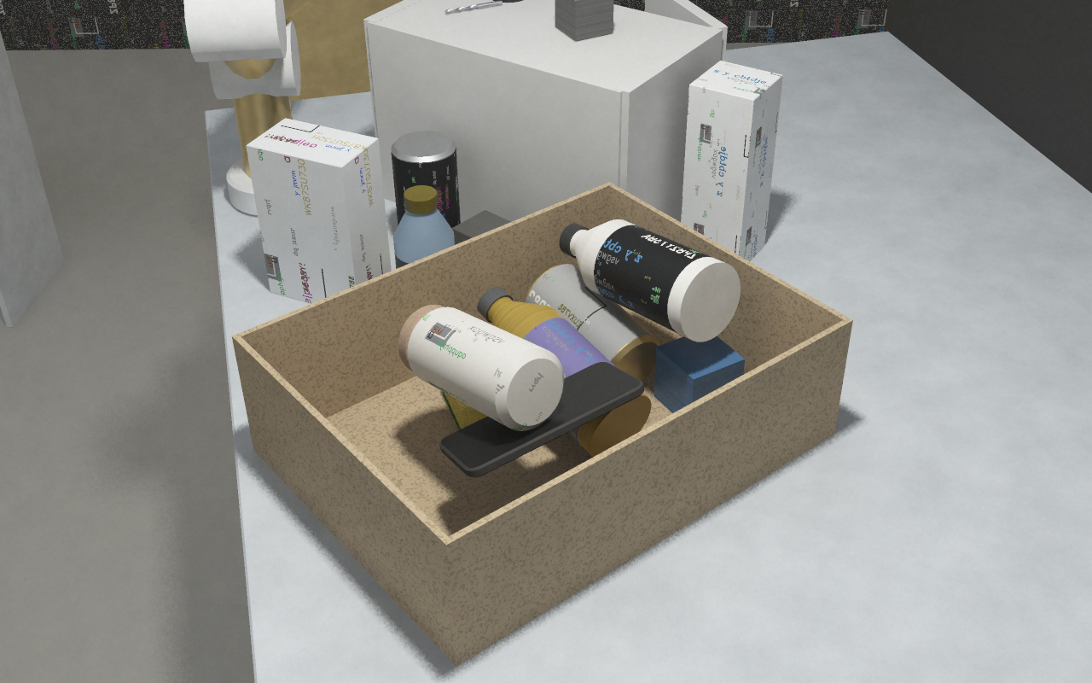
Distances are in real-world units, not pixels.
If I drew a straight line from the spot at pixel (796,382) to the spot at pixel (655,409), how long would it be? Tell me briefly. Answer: Estimated: 15.1 cm.
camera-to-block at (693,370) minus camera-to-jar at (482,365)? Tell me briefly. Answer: Roughly 14.7 cm farther from the camera.
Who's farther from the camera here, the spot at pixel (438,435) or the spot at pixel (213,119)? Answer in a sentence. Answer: The spot at pixel (213,119) is deeper.
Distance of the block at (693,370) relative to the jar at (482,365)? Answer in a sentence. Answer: It comes to 22.6 cm.
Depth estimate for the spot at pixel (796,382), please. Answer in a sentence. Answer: The depth is 99.8 cm.
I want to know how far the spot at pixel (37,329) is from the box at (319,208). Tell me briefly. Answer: Roughly 193.6 cm.
